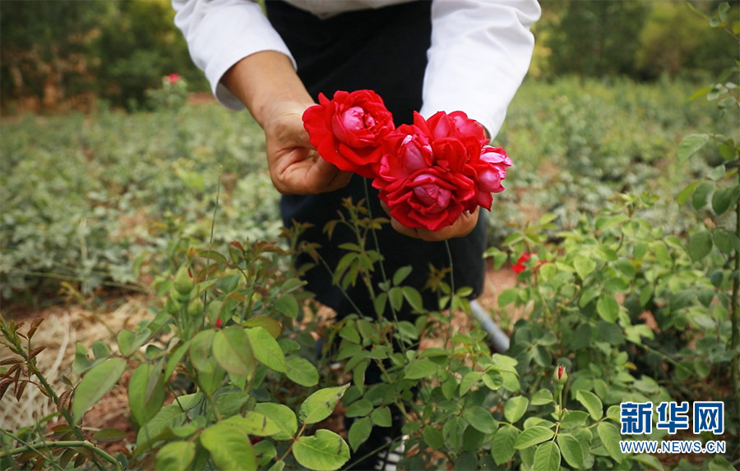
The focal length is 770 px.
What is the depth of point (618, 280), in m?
1.026
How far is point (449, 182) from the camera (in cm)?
72.6
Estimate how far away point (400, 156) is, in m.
0.731
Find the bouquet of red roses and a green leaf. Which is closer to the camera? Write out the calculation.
Bouquet of red roses: at (410, 157), depth ≈ 72.4 cm
Green leaf: at (96, 385), depth ≈ 55.8 cm
Compare the depths: 55.8 < 72.4
Closer to the camera: green leaf
